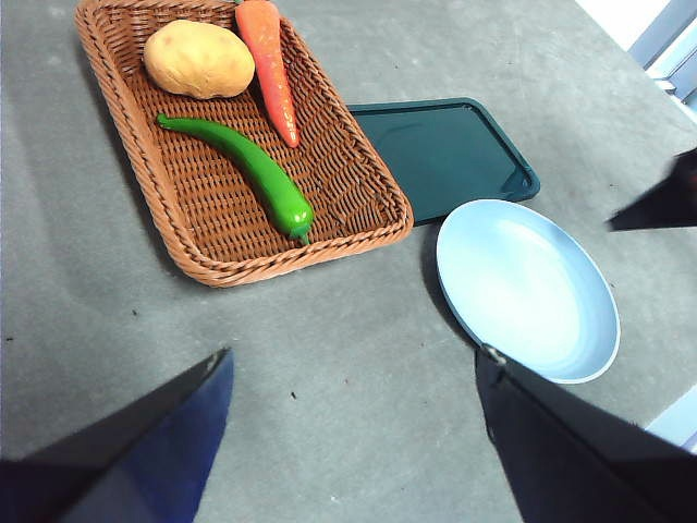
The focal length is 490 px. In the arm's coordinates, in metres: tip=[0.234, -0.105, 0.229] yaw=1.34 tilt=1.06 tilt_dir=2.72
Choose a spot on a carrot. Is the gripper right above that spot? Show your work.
Carrot: at (270, 68)
Going straight down, the gripper lands: below the picture
Offset right in the picture ≈ -0.034 m
Offset up in the picture ≈ 0.361 m
Picture right, in the arm's axes = (cos(yaw), sin(yaw)) = (cos(1.34), sin(1.34)) = (0.229, 0.973)
Picture up, in the arm's axes = (-sin(yaw), cos(yaw)) = (-0.973, 0.229)
Move = offset right × picture right + offset up × picture up = -0.034 × (0.229, 0.973) + 0.361 × (-0.973, 0.229) = (-0.359, 0.050) m
Target = tip + move = (0.234, -0.105) + (-0.359, 0.050) = (-0.125, -0.055) m
Distance to move = √((-0.359)² + 0.050²) = 0.362 m
Lined up (within 0.02 m)? 0.362 ≥ 0.02, so no
